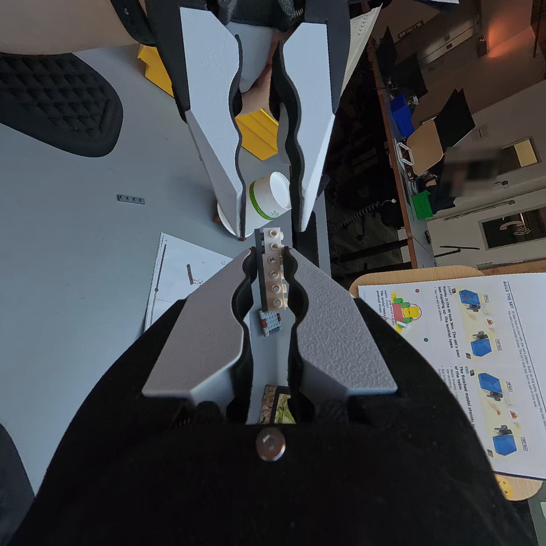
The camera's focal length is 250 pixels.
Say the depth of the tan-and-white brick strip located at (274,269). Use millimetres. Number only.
141
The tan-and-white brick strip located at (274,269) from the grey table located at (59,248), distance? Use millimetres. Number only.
268
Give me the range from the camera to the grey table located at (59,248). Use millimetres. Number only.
270
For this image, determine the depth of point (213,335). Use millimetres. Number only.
80
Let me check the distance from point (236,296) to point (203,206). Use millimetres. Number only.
368
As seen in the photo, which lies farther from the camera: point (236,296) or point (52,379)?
point (52,379)
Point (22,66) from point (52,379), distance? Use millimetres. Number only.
329
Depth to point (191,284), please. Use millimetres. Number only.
379
